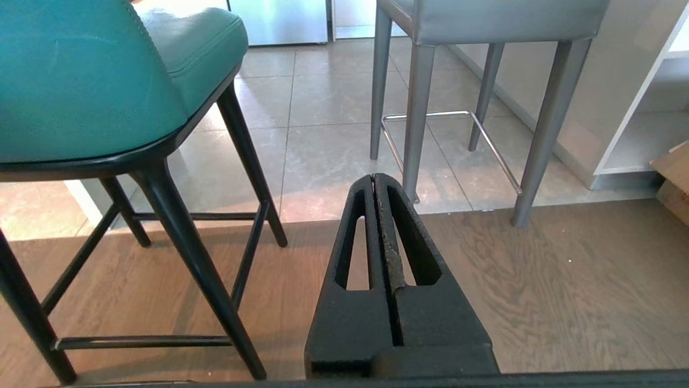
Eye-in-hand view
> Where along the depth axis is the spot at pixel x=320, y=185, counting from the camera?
120.0 cm.
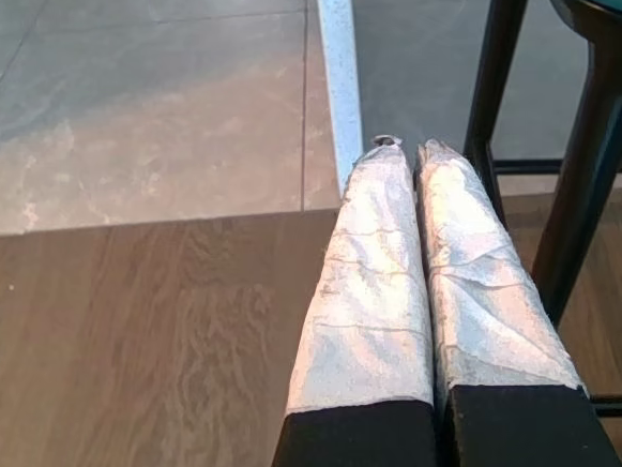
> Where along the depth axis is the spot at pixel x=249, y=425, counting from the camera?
82.6 cm.
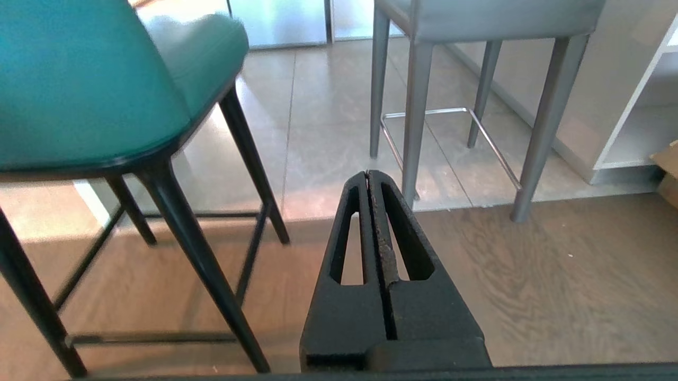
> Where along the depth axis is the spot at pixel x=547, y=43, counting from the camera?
120.9 cm.
